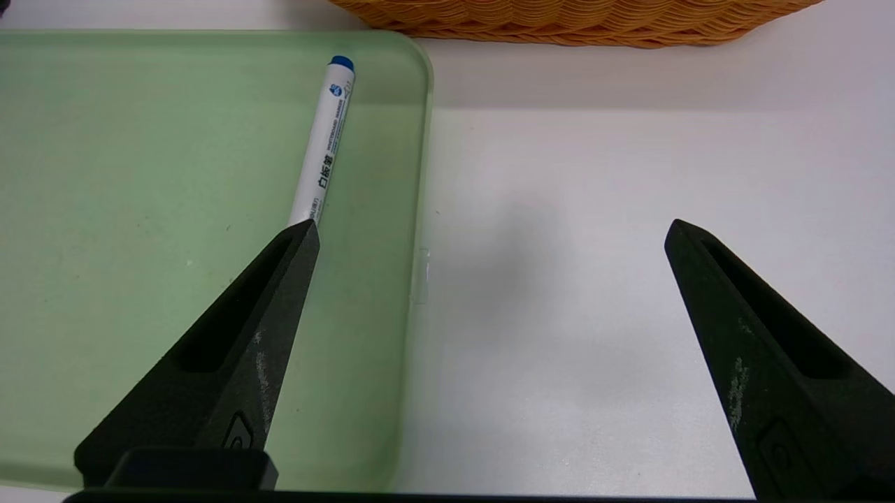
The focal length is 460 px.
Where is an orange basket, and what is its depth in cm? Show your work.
Position in the image: (641, 23)
Endpoints: (368, 24), (762, 24)
Apparent size = 762 − 368 = 394 px
True size ≈ 21.8 cm
Depth = focal length × true size ÷ apparent size = 460 × 21.8 ÷ 394 = 25.5 cm
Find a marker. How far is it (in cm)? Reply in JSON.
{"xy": [324, 137], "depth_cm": 26.0}
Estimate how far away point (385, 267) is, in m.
0.258
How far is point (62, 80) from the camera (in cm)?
30.7
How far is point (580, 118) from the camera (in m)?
0.271
